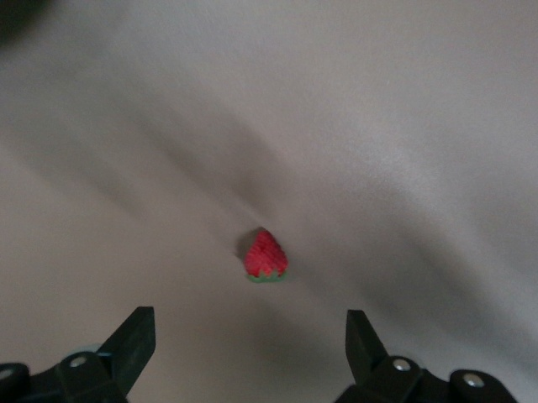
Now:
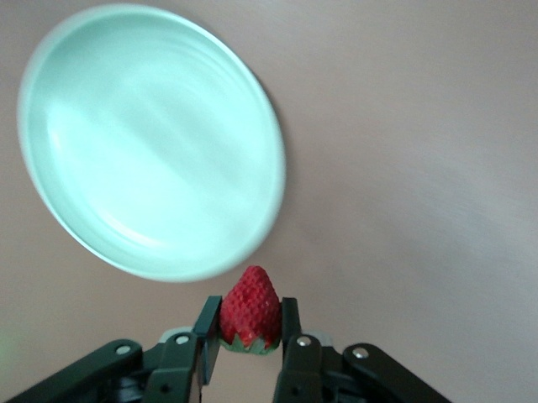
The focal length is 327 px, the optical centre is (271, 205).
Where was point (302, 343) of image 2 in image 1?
on the gripper
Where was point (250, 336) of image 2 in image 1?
moved
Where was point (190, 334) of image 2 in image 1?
on the gripper
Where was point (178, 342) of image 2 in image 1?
on the gripper
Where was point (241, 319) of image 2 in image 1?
moved
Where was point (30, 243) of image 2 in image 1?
out of view
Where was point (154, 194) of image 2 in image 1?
out of view
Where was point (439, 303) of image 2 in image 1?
[299, 81]
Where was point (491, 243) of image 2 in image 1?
out of view
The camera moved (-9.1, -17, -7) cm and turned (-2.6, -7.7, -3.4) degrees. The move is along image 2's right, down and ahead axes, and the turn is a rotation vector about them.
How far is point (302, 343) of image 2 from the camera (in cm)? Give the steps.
Match in image 1: it moves with the camera, so can't triangulate
Estimated depth ≈ 11.6 cm
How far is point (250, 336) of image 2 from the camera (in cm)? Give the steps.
Match in image 1: it moved, so can't triangulate
Estimated depth ≈ 13.3 cm
